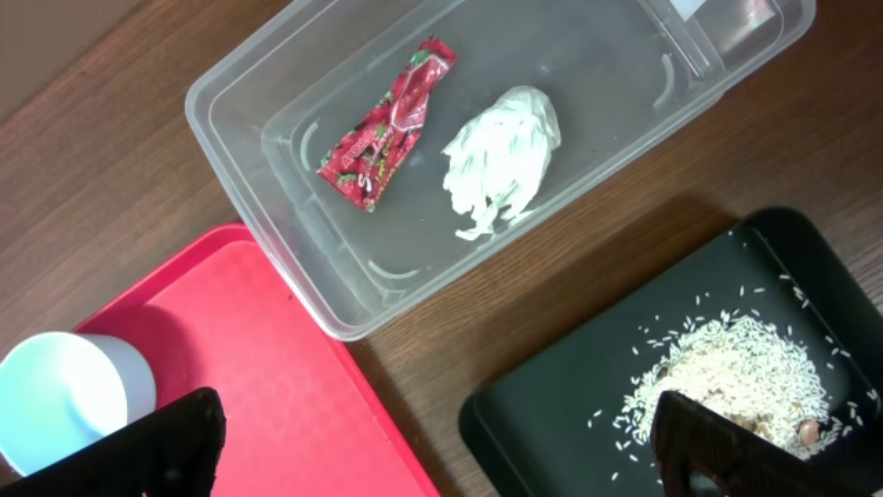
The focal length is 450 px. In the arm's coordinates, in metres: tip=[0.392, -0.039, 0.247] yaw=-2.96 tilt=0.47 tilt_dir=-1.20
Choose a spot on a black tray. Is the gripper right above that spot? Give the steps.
Black tray: at (547, 457)
Where the gripper would land: (471, 302)
Offset right in the picture ≈ 0.058 m
Offset up in the picture ≈ -0.118 m
Picture right, in the arm's axes = (cos(yaw), sin(yaw)) = (cos(-2.96), sin(-2.96)) = (-0.984, -0.181)
Picture up, in the arm's axes = (-sin(yaw), cos(yaw)) = (0.181, -0.984)
Move = offset right × picture right + offset up × picture up = 0.058 × (-0.984, -0.181) + (-0.118) × (0.181, -0.984) = (-0.078, 0.106) m
New position = tip + move = (0.392, -0.039) + (-0.078, 0.106) = (0.314, 0.067) m
Length of the move = √((-0.078)² + 0.106²) = 0.132 m
Lined up (within 0.02 m)? 0.132 ≥ 0.02, so no
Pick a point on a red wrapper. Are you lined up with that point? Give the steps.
Red wrapper: at (360, 164)
Where the gripper would land: (471, 302)
Offset right in the picture ≈ -0.084 m
Offset up in the picture ≈ 0.106 m
Picture right, in the arm's axes = (cos(yaw), sin(yaw)) = (cos(-2.96), sin(-2.96)) = (-0.984, -0.181)
Picture up, in the arm's axes = (-sin(yaw), cos(yaw)) = (0.181, -0.984)
Move = offset right × picture right + offset up × picture up = -0.084 × (-0.984, -0.181) + 0.106 × (0.181, -0.984) = (0.102, -0.089) m
New position = tip + move = (0.392, -0.039) + (0.102, -0.089) = (0.494, -0.128) m
Length of the move = √(0.102² + (-0.089)²) = 0.135 m
Lined up (within 0.02 m)? 0.135 ≥ 0.02, so no
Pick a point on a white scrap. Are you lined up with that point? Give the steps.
White scrap: at (504, 144)
Where the gripper would land: (471, 302)
Offset right in the picture ≈ 0.024 m
Offset up in the picture ≈ 0.115 m
Picture right, in the arm's axes = (cos(yaw), sin(yaw)) = (cos(-2.96), sin(-2.96)) = (-0.984, -0.181)
Picture up, in the arm's axes = (-sin(yaw), cos(yaw)) = (0.181, -0.984)
Move = offset right × picture right + offset up × picture up = 0.024 × (-0.984, -0.181) + 0.115 × (0.181, -0.984) = (-0.003, -0.118) m
New position = tip + move = (0.392, -0.039) + (-0.003, -0.118) = (0.389, -0.157) m
Length of the move = √((-0.003)² + (-0.118)²) = 0.118 m
Lined up (within 0.02 m)? 0.118 ≥ 0.02, so no
